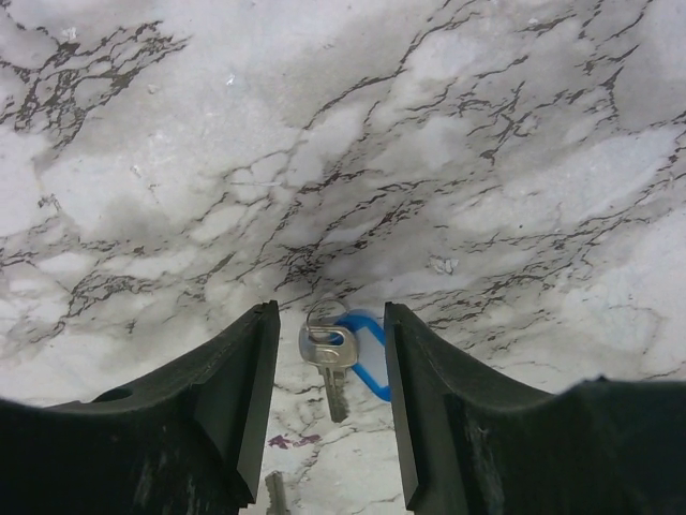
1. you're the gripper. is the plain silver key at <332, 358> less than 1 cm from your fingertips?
no
